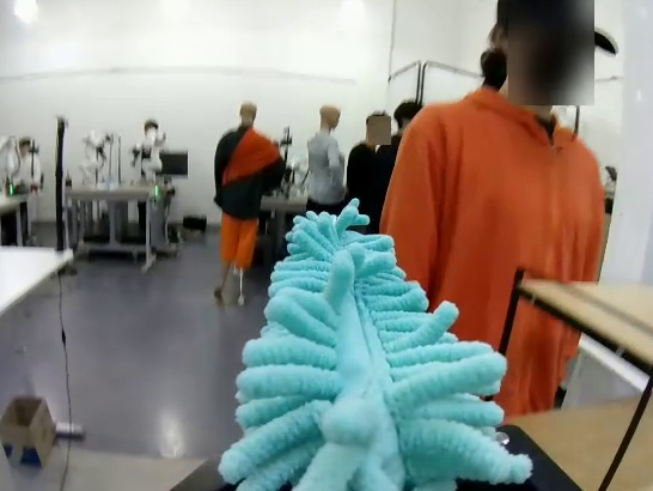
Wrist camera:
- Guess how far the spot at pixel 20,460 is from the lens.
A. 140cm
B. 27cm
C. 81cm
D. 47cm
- A
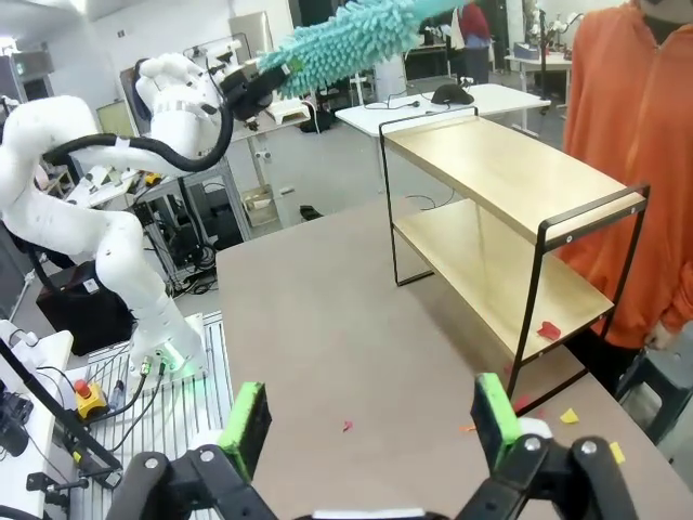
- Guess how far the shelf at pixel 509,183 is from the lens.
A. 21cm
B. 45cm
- B
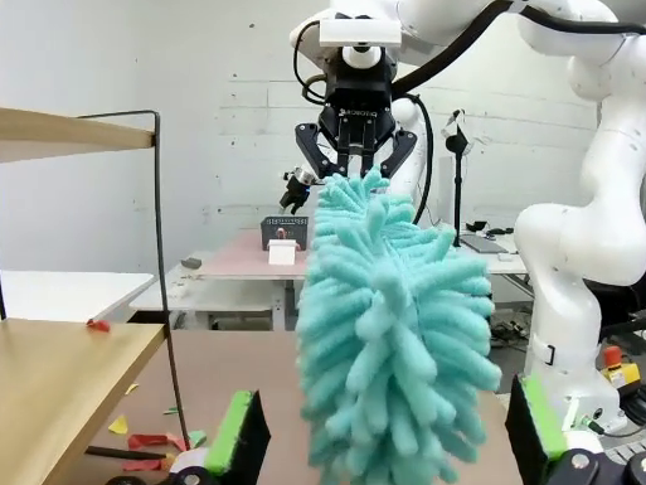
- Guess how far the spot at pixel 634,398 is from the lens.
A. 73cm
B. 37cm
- A
